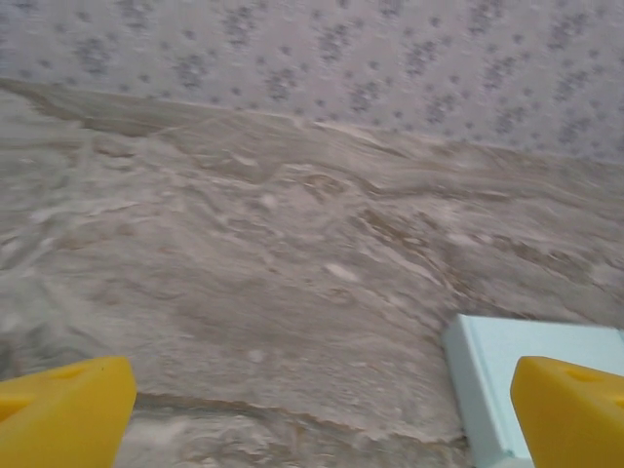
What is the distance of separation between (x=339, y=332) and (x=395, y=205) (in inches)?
7.23

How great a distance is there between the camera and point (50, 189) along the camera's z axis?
36.0cm

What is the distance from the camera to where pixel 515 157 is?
57.2cm

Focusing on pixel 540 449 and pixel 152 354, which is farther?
pixel 152 354

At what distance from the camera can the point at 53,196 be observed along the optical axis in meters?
0.355

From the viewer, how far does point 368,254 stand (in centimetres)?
38.5

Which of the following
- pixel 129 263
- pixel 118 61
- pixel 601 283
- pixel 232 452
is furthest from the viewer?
pixel 118 61

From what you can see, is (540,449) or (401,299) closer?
(540,449)

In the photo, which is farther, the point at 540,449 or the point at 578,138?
the point at 578,138

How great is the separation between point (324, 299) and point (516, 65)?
42.5 cm

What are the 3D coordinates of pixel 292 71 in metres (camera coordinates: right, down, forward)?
(-0.032, -0.212, 0.497)

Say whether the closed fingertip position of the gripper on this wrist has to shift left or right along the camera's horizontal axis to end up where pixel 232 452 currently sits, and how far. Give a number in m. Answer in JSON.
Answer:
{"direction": "left", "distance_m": 0.056}

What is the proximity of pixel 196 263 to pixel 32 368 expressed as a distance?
0.135 m

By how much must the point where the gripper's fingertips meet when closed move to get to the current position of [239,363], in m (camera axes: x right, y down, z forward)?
(-0.060, 0.062, 0.195)

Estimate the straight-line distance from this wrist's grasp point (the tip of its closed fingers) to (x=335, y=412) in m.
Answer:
0.208

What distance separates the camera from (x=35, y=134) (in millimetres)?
405

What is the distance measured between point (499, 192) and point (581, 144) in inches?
9.53

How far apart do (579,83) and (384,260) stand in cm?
41.9

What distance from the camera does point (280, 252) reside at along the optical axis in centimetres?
36.5

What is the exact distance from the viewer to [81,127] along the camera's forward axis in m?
0.427

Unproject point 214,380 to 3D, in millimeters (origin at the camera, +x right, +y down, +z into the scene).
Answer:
(-74, 106, 276)

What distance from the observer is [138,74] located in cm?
48.5

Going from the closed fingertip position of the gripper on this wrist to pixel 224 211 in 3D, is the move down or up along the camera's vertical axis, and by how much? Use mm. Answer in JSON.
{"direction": "up", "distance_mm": 59}

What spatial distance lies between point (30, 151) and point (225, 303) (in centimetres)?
26.9

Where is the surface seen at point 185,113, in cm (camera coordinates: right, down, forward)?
(-16.6, -15.3, 48.2)

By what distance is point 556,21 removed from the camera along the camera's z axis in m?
0.474

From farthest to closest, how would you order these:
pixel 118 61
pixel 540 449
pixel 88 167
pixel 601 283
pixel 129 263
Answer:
1. pixel 118 61
2. pixel 601 283
3. pixel 88 167
4. pixel 129 263
5. pixel 540 449
